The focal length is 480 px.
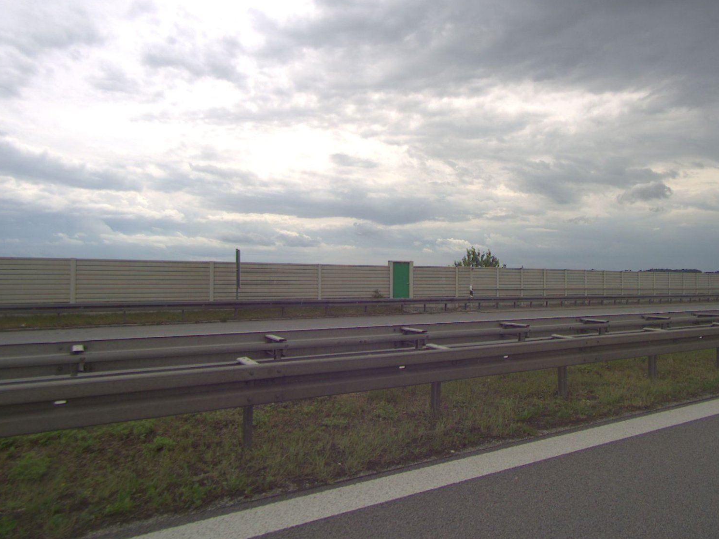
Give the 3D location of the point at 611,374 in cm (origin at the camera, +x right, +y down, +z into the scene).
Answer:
(356, 142, 683)

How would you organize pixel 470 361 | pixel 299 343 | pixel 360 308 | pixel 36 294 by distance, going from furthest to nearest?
pixel 360 308 → pixel 36 294 → pixel 299 343 → pixel 470 361

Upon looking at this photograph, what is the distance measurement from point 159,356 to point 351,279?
1817 cm

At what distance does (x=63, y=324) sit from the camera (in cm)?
923

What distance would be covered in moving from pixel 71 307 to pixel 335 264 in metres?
14.2

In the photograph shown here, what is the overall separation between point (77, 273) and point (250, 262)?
36.8 ft

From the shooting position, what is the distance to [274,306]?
2018 cm

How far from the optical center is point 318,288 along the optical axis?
22.1 m

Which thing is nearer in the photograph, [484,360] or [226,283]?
[484,360]

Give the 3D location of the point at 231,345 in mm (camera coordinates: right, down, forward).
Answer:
(-1360, 776, 4985)

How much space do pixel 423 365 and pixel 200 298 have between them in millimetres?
14667

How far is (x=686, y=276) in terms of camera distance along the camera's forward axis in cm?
3837

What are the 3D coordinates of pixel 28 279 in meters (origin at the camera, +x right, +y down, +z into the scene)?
(-6.28, 0.19, 8.83)

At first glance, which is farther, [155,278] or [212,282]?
[212,282]

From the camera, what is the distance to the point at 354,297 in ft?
68.8

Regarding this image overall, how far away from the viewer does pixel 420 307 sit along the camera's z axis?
908 inches

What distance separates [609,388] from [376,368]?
11.3 feet

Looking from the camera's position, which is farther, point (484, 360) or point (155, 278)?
point (155, 278)

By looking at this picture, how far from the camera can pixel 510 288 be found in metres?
27.9

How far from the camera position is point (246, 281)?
66.8 feet

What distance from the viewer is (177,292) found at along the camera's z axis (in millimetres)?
18874

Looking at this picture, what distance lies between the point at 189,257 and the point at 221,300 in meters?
2.55

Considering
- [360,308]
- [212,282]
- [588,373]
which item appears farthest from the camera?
[360,308]
